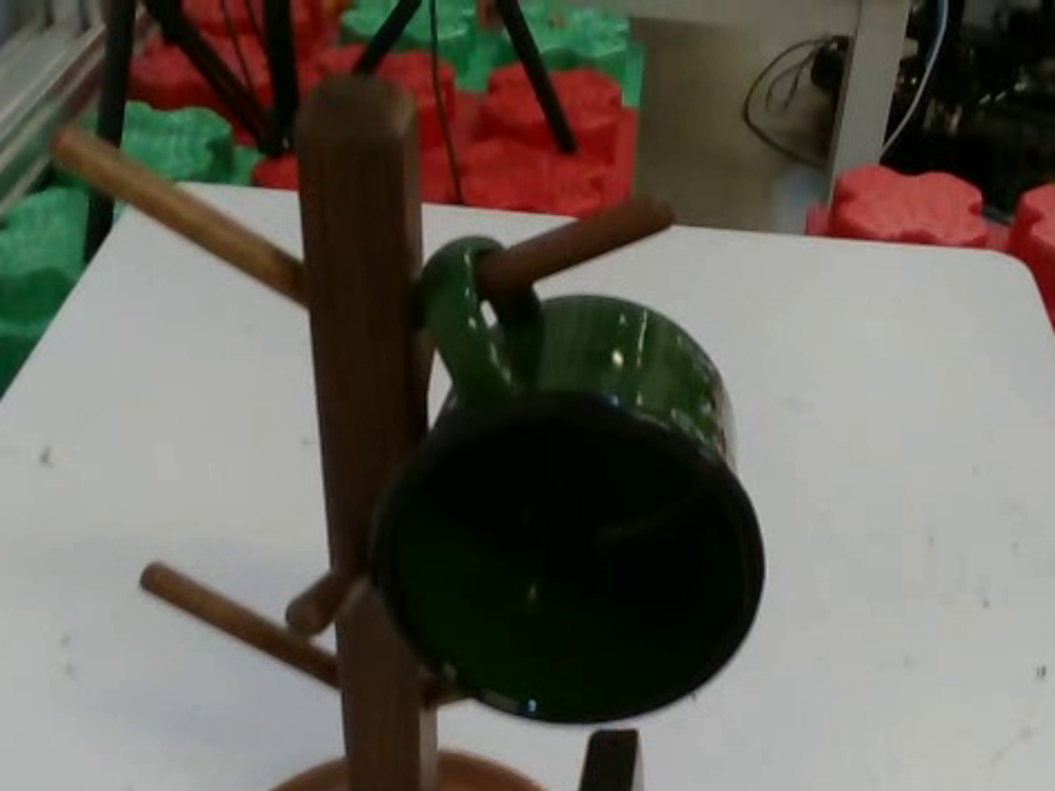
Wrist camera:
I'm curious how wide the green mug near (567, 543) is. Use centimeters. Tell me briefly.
The estimated width of the green mug near (567, 543) is 7.8 cm.

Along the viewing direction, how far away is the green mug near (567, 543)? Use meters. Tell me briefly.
The camera sees the green mug near (567, 543) at a depth of 0.381 m.

